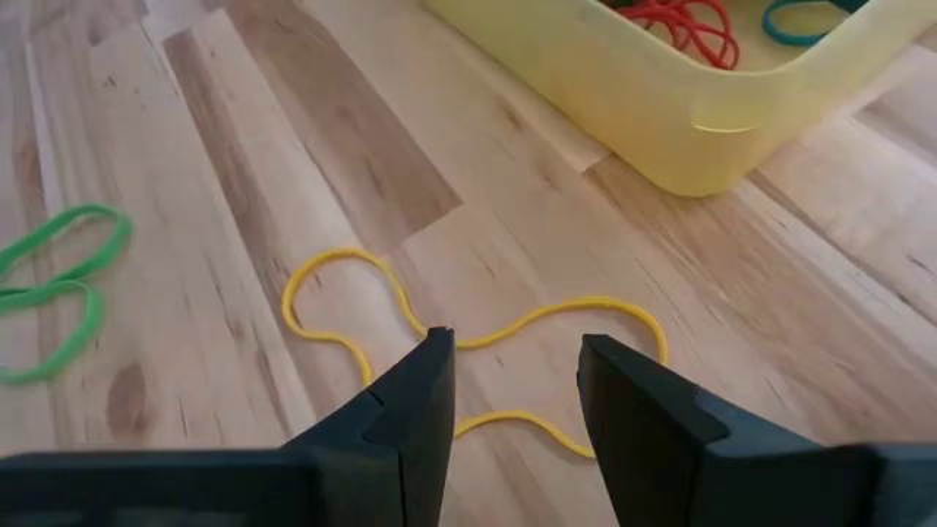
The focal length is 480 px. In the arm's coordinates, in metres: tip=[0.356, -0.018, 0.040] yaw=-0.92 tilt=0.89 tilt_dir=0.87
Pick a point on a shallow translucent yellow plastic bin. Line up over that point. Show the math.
Shallow translucent yellow plastic bin: at (694, 119)
Going straight down, the gripper lands at: (552, 398)
Offset right in the image ≈ 0.049 m
Offset up in the image ≈ 0.062 m
Image right, in the arm's axes = (cos(yaw), sin(yaw)) = (cos(-0.92), sin(-0.92)) = (0.606, -0.796)
Image up, in the arm's axes = (-sin(yaw), cos(yaw)) = (0.796, 0.606)
Move = offset right * image right + offset up * image up = 0.049 * (0.606, -0.796) + 0.062 * (0.796, 0.606) = (0.079, -0.001) m
New position = tip + move = (0.356, -0.018) + (0.079, -0.001) = (0.435, -0.019) m
Distance to move = sqrt(0.079^2 + (-0.001)^2) = 0.079 m
Lined up to begin with (within 0.02 m)? 0.079 >= 0.02, so no
